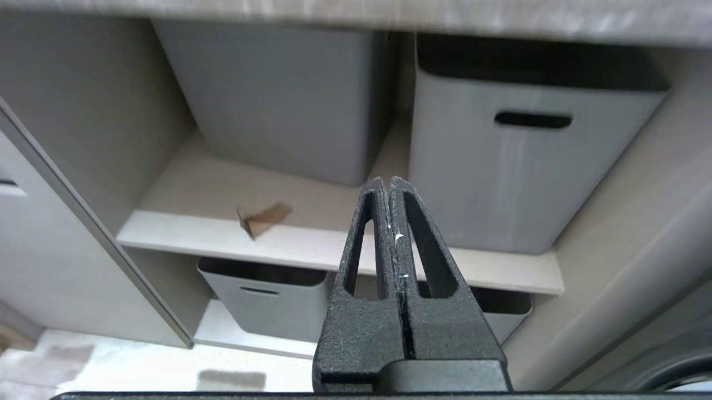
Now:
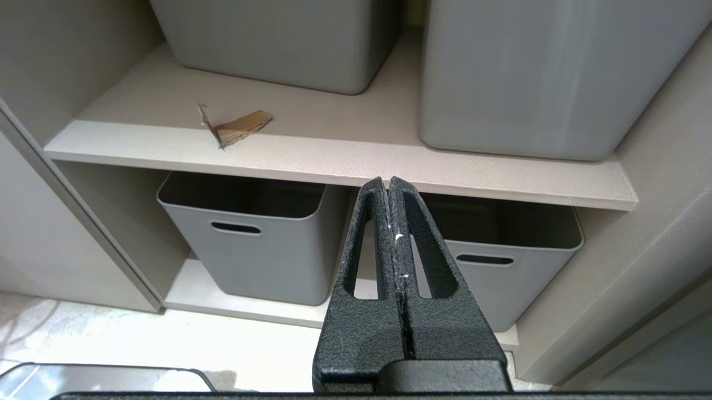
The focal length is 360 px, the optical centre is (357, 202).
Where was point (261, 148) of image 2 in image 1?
[282, 239]
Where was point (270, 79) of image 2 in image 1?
[287, 172]
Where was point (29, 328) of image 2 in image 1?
[77, 359]
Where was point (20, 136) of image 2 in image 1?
[102, 232]
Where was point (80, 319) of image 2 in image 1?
[121, 352]
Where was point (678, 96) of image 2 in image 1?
[587, 221]
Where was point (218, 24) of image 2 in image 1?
[248, 135]
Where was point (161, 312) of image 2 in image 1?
[190, 347]
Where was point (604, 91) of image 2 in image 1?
[535, 216]
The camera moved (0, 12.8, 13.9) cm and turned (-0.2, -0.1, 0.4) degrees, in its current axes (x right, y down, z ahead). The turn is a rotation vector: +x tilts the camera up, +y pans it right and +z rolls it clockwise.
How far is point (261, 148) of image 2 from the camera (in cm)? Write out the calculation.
Same point in image 1: (282, 239)
Lens distortion: small
Corrected for the turn = (282, 239) rotated by (0.2, 0.1, -0.4) degrees = (283, 238)
Shift in y = 238 - 148 = 90 px
Pixels from centre = 238 - 202 = 36 px
Depth = (focal length × move down - pixels from centre × move ahead) / shift = (360 × 12.8 - 36 × 13.9) / 90 = (4608 - 500.4) / 90 = 4107.6 / 90 = 45.6 cm
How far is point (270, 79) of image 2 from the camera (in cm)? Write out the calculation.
Same point in image 1: (287, 172)
Lens distortion: small
Corrected for the turn = (287, 172) rotated by (0.2, 0.1, -0.4) degrees = (287, 171)
Shift in y = 171 - 79 = 92 px
Pixels from centre = 171 - 202 = -31 px
Depth = (focal length × move down - pixels from centre × move ahead) / shift = (360 × 12.8 - (-31) × 13.9) / 92 = (4608 - (-430.9)) / 92 = 5038.9 / 92 = 54.8 cm
